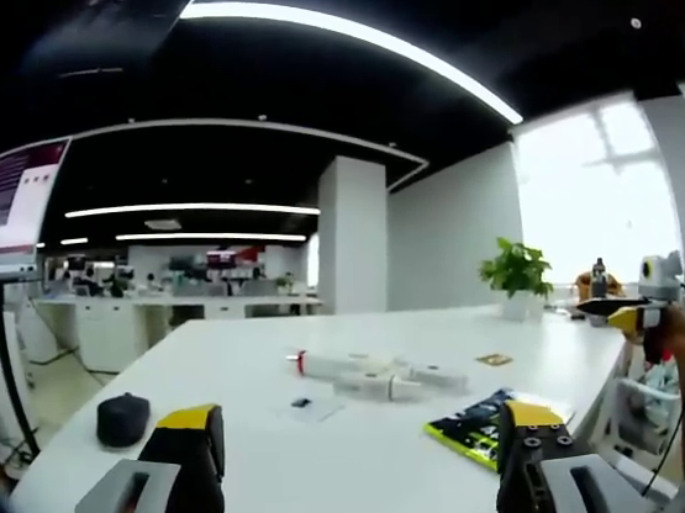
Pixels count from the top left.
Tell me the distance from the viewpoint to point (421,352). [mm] 533 millimetres
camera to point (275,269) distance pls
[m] 5.262 metres
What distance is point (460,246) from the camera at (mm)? 3036 millimetres
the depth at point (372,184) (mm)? 3397 millimetres
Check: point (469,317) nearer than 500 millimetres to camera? nope
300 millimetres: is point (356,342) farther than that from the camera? yep
